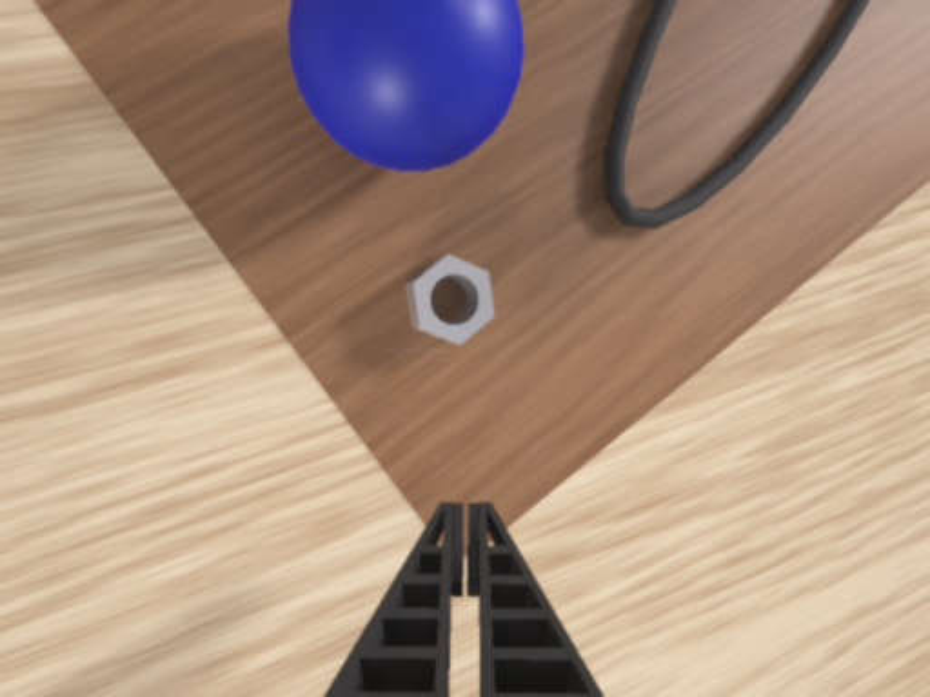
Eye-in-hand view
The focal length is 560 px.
Input: What distance is the ball near x=407, y=75 from the robot's fingertips? I need it in centimetres. Number only.
Output: 8.8
Input: Is the target, the spot at x=651, y=376, left or right of where the fingers are?
Output: right
Input: Where does the spot at x=920, y=0 sit laterally compared with the fingertips? I need it in centimetres. Number only. Positive means right.
Output: 15.1
Input: Relative to the hand, does the spot at x=685, y=137 fall on the left or right?
Output: right
Input: Say how far the tool tip is from the nut near x=473, y=291. I need it in centimetres. Number only.
Output: 5.3
Input: What is the forward (approach-axis) distance from the jaw tips to the spot at x=685, y=137? I need it in centimetres. Number only.
Output: 8.6
